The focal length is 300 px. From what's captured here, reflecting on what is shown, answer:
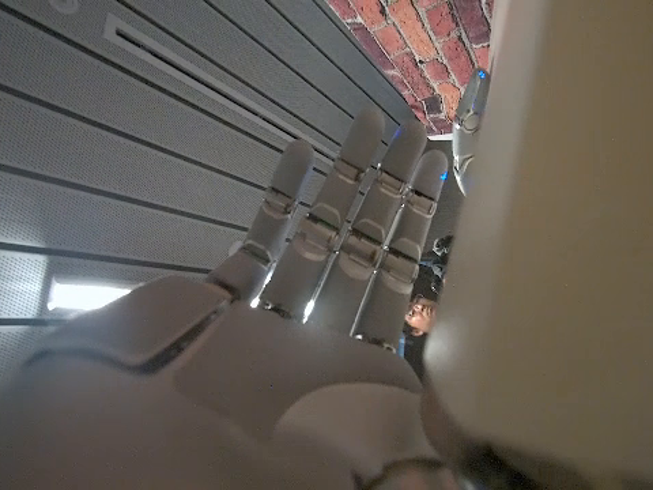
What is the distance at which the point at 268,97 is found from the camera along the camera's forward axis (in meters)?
1.450

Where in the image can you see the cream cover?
(625,204)

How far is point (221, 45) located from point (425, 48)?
2.929 feet

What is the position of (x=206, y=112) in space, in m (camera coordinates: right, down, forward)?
(-0.485, -0.497, 1.283)

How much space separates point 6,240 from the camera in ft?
3.029

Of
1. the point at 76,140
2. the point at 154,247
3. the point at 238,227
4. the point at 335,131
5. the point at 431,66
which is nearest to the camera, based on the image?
the point at 431,66

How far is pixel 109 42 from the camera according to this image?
1.058 m

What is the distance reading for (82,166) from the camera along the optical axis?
1.026 metres

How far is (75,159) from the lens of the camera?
1.013 meters

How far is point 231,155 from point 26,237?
0.718 m

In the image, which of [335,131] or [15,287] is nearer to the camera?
[15,287]

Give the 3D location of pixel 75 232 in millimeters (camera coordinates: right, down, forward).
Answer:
(-798, -36, 1021)

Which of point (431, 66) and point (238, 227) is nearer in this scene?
point (431, 66)

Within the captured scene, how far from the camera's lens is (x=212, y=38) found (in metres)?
1.277

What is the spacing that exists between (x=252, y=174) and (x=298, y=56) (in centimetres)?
57.6

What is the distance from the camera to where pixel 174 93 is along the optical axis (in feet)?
3.950

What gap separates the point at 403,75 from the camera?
91.5 centimetres

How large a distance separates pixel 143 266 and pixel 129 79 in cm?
59.9
